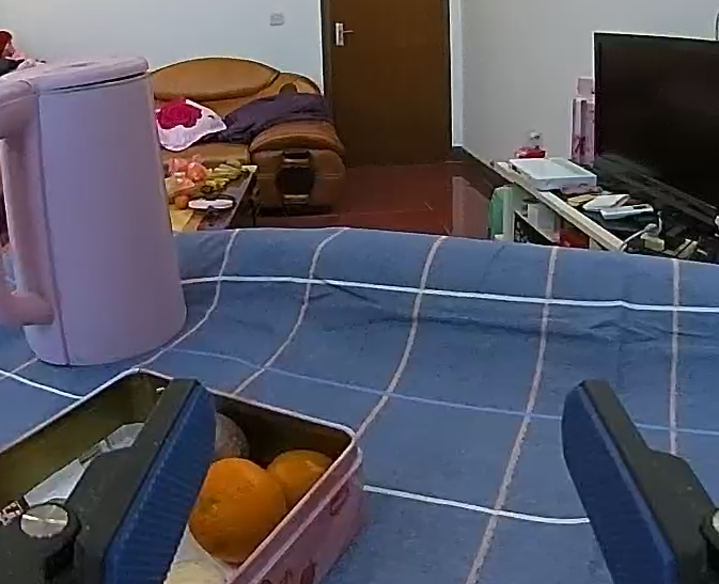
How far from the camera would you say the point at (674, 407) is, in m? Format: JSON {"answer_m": 0.367}
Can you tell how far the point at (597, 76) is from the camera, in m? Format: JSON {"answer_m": 2.033}
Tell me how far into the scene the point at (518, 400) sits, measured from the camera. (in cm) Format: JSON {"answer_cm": 39.7}
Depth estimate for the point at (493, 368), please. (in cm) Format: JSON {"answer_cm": 42.2}
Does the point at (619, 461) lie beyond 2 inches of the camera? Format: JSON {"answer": true}
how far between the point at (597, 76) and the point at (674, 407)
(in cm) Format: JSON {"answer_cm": 194.6}
